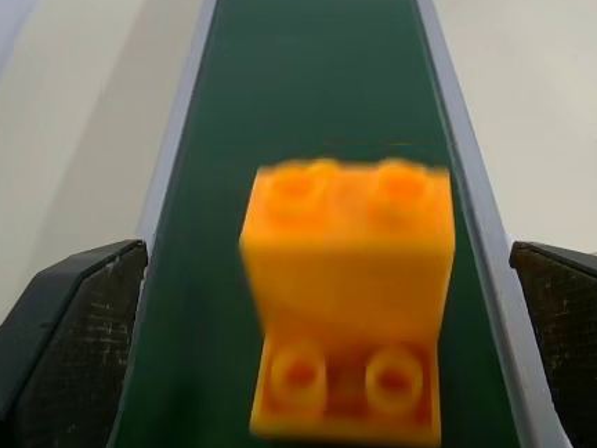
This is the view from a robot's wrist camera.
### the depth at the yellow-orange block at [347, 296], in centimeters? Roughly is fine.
Roughly 9 cm.

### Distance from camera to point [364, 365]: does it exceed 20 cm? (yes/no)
No.

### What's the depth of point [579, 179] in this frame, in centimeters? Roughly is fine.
Roughly 25 cm.

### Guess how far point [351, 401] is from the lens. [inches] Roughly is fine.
Roughly 4 in.

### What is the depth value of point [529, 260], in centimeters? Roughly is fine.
Roughly 10 cm.

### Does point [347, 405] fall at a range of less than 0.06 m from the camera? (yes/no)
No.

